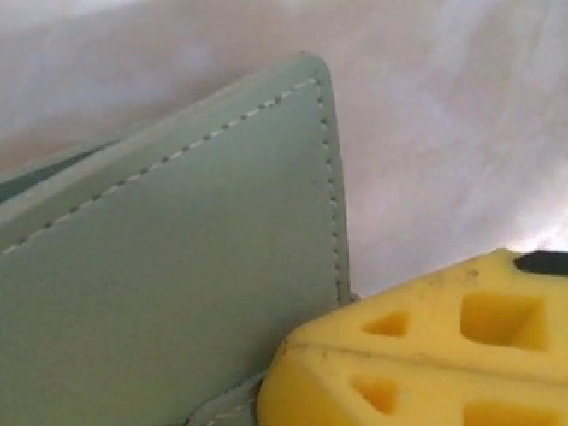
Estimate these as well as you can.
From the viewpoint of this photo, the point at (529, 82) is 6.1 inches away.
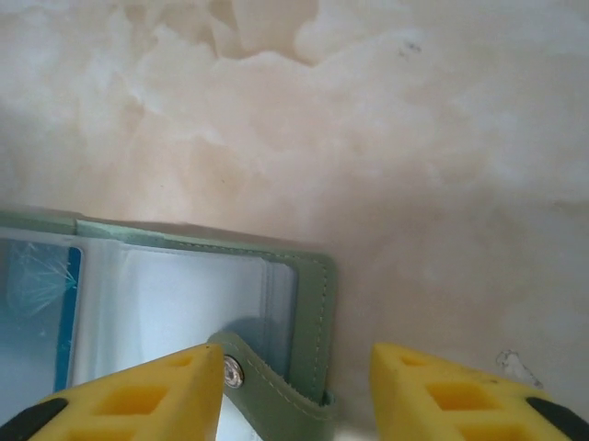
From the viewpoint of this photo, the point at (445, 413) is 2.3 inches away.
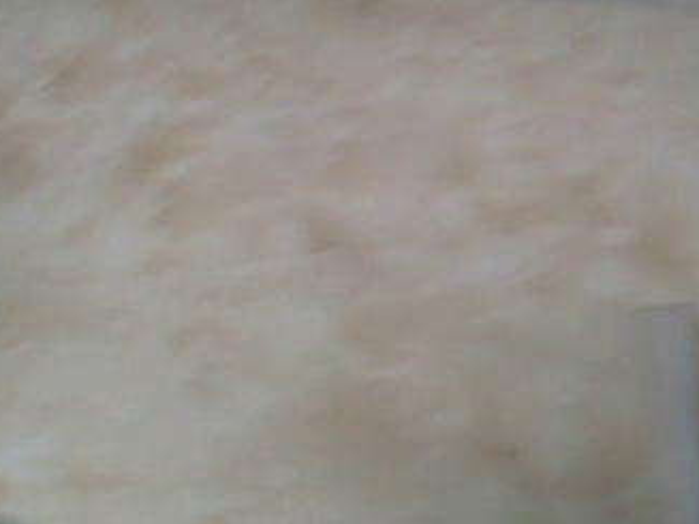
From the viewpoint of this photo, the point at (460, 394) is 14.1 inches away.
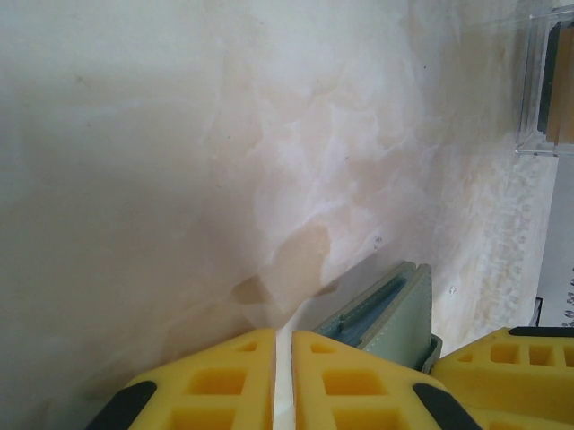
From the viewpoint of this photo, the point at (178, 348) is 3.0 inches away.
